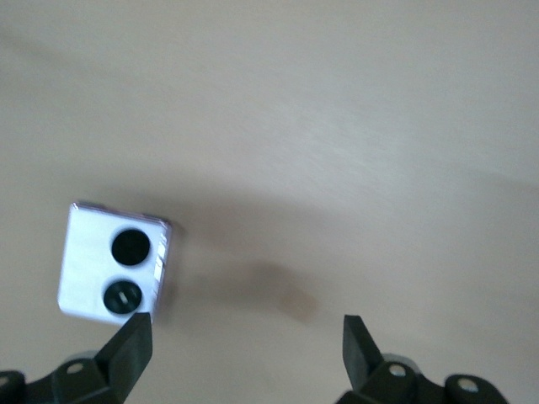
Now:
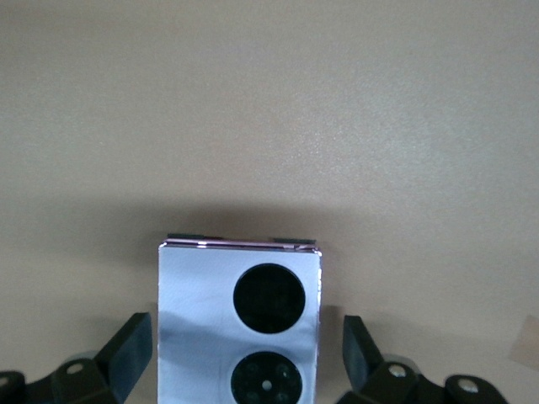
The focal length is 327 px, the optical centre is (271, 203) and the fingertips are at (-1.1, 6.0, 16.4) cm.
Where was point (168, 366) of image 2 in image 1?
[67, 280]
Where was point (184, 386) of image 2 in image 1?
[74, 293]
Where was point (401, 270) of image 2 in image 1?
[220, 250]
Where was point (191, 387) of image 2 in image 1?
[79, 294]
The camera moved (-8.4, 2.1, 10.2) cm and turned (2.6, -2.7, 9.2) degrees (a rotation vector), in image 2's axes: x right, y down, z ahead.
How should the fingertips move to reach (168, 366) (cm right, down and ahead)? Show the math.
In image 1: (67, 280)
Lens distortion: small
Without the rotation = (67, 280) rotated by (-2.6, 2.7, -9.2) degrees = (101, 324)
Shift in x = 101 − 168 = -67 px
Pixels from centre = 101 − 271 = -170 px
Depth = (focal length × move right − pixels from centre × move ahead) ÷ shift = (327 × (-8.4) − (-170) × 10.2) ÷ (-67) = (-2746.8 − (-1734)) ÷ (-67) = -1012.8 ÷ (-67) = 15.1 cm
Right of the camera = (x − centre x) × depth ÷ focal length = (168 − 271) × 15.1 ÷ 327 = -4.8 cm
Down from the camera = (y − centre y) × depth ÷ focal length = (366 − 203) × 15.1 ÷ 327 = 7.5 cm
From the fingertips = (right, down, depth) − fingertips = (-4.8, 7.5, 15.1) − (-1.1, 6.0, 16.4) = (-3.7, 1.5, -1.3) cm
Between the fingers? maybe
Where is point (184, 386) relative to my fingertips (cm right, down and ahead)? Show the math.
In image 1: (74, 293)
Lens distortion: small
Without the rotation = (74, 293) rotated by (-2.6, 2.7, -9.2) degrees = (109, 336)
Shift in x = 109 − 184 = -75 px
Pixels from centre = 109 − 271 = -162 px
Depth = (focal length × move right − pixels from centre × move ahead) ÷ shift = (327 × (-8.4) − (-162) × 10.2) ÷ (-75) = (-2746.8 − (-1652.4)) ÷ (-75) = -1094.4 ÷ (-75) = 14.6 cm
Right of the camera = (x − centre x) × depth ÷ focal length = (184 − 271) × 14.6 ÷ 327 = -3.9 cm
Down from the camera = (y − centre y) × depth ÷ focal length = (386 − 203) × 14.6 ÷ 327 = 8.2 cm
From the fingertips = (right, down, depth) − fingertips = (-3.9, 8.2, 14.6) − (-1.1, 6.0, 16.4) = (-2.8, 2.2, -1.8) cm
Between the fingers? no
